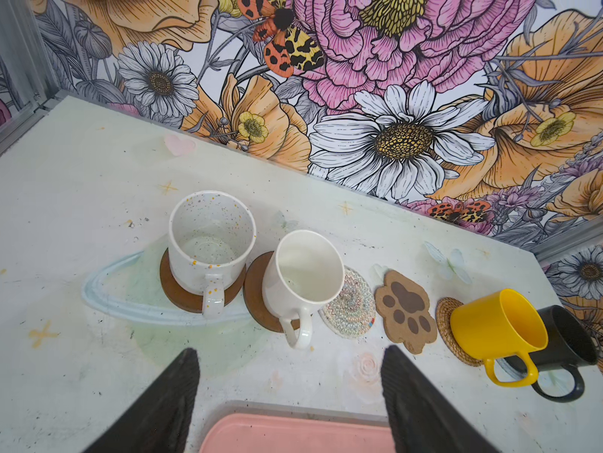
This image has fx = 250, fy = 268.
- Compared with the jaws, is the plain white cup at <314, 282> on the left or the right?
- right
- Right or left: which way to slide the gripper toward the whitish woven round coaster at <347, 313>?
- right
- Which direction and how far sideways to align the fingertips with the paw-print coaster at <403, 299>? Use inches.
- right 7.7 inches
- On which side, left or right, of the fingers is the brown disc coaster at <184, 299>?
- left
- Along the approach vector, what's the offset from the TCP to the plain white cup at <314, 282>? Use inches.
- about 7.7 inches
